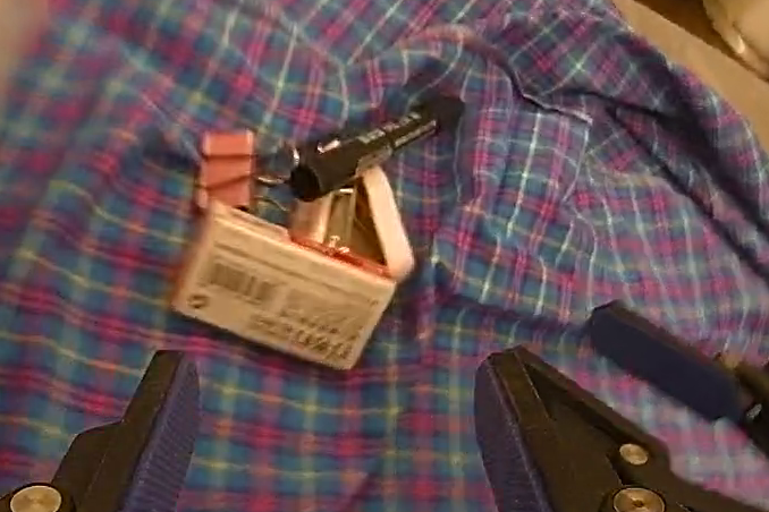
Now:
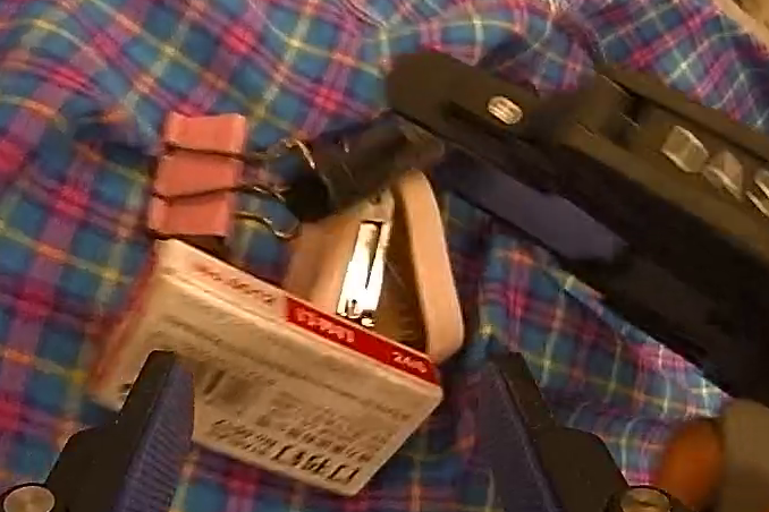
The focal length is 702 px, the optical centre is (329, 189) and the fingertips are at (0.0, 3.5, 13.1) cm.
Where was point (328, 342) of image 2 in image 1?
[320, 259]
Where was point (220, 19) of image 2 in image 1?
[228, 73]
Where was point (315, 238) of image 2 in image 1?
[308, 206]
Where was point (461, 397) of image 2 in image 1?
[417, 302]
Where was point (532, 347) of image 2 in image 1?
[475, 273]
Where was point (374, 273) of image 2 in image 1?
[348, 221]
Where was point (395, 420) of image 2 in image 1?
[369, 305]
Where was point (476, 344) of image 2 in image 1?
[426, 270]
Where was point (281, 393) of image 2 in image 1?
[292, 291]
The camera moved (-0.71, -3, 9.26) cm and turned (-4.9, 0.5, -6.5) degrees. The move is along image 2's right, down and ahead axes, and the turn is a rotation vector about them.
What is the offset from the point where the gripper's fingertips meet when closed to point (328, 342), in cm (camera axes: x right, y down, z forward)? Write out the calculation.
Same point in image 1: (320, 259)
Lens distortion: small
With the camera's turn undone = (320, 259) rotated by (4.9, -0.5, 6.5) degrees = (310, 197)
Parallax in y = 197 − 342 = -145 px
Pixels from centre = 197 − 189 = 8 px
Depth = (focal length × move down − pixels from centre × move ahead) ÷ parallax = (702 × (-3) − 8 × 9.26) ÷ (-145) = (-2106 − 74.08) ÷ (-145) = -2180.08 ÷ (-145) = 15.0 cm
Right of the camera = (x − centre x) × depth ÷ focal length = (328 − 329) × 15.0 ÷ 702 = 0.0 cm
Down from the camera = (y − centre y) × depth ÷ focal length = (342 − 189) × 15.0 ÷ 702 = 3.3 cm
From the fingertips = (right, down, depth) − fingertips = (0.0, 3.3, 15.0) − (0.0, 3.5, 13.1) = (0.0, -0.2, 1.9) cm
If I closed now, would that point be between the fingertips? no
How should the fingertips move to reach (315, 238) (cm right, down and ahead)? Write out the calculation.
Same point in image 1: (308, 206)
Lens distortion: small
With the camera's turn undone = (308, 206) rotated by (4.9, -0.5, 6.5) degrees = (303, 143)
Parallax in y = 143 − 238 = -95 px
Pixels from centre = 143 − 189 = -46 px
Depth = (focal length × move down − pixels from centre × move ahead) ÷ parallax = (702 × (-3) − (-46) × 9.26) ÷ (-95) = (-2106 − (-425.96)) ÷ (-95) = -1680.04 ÷ (-95) = 17.7 cm
Right of the camera = (x − centre x) × depth ÷ focal length = (315 − 329) × 17.7 ÷ 702 = -0.4 cm
Down from the camera = (y − centre y) × depth ÷ focal length = (238 − 189) × 17.7 ÷ 702 = 1.2 cm
From the fingertips = (right, down, depth) − fingertips = (-0.4, 1.2, 17.7) − (0.0, 3.5, 13.1) = (-0.4, -2.3, 4.6) cm
If I closed now, would that point be between the fingertips? no
